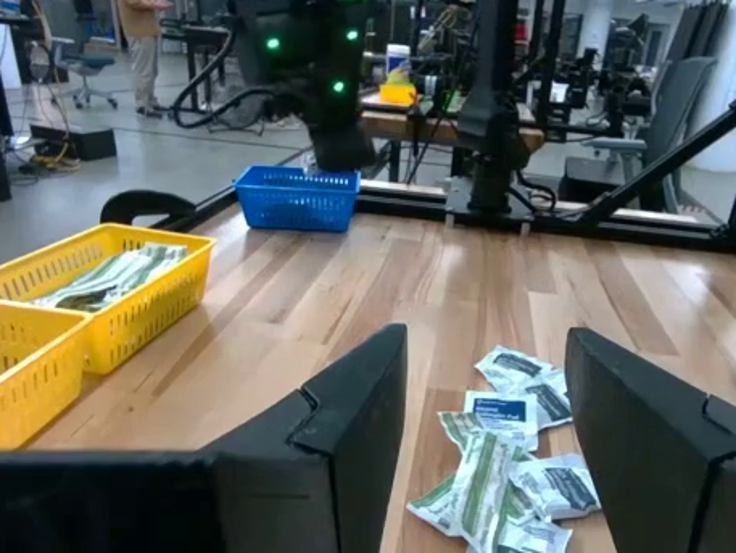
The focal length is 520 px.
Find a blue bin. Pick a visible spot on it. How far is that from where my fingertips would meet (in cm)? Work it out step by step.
Where the fingertips would meet: at (496, 360), depth ≈ 11.0 cm
Blue bin: at (295, 200), depth ≈ 65.9 cm
Ahead = object depth - fingertip depth = 65.9 - 11.0 = 54.9 cm
Right of the fingertips ≈ -20.2 cm
Down from the fingertips ≈ -10.5 cm
Distance = √(ahead² + right² + down²) = √(54.9² + (-20.2)² + (-10.5)²) = 59.4 cm
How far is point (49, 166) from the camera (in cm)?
338.3
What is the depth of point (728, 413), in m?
0.069
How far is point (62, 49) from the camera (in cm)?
386.3
